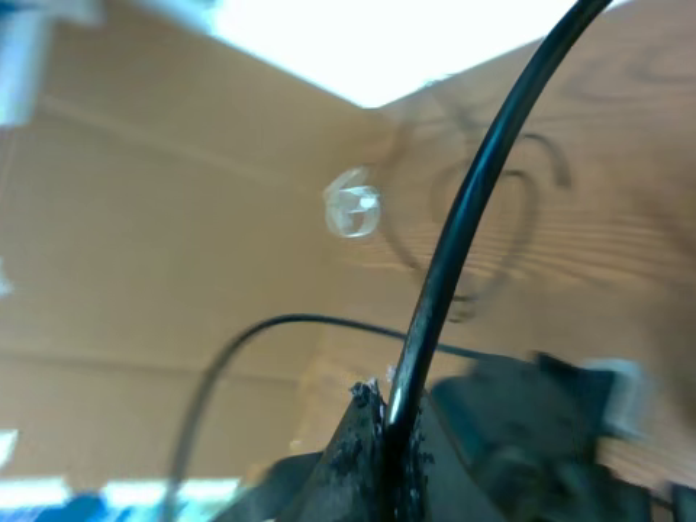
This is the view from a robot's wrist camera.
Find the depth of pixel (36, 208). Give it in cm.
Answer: Around 76.7 centimeters
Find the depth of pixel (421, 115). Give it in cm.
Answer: Around 85.4 centimeters
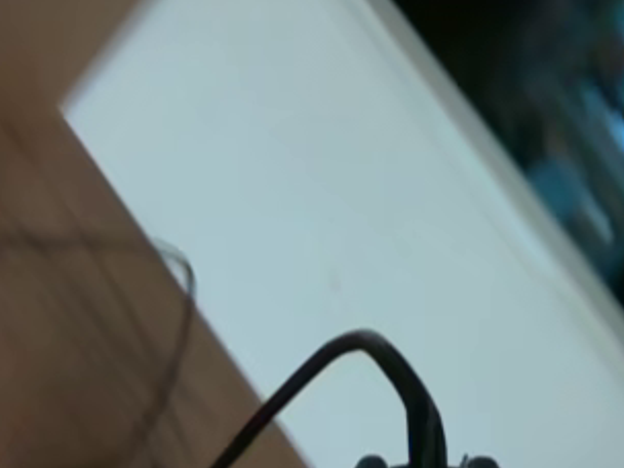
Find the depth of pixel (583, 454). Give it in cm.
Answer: Around 60.0 centimeters
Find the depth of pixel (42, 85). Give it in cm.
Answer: Around 77.0 centimeters
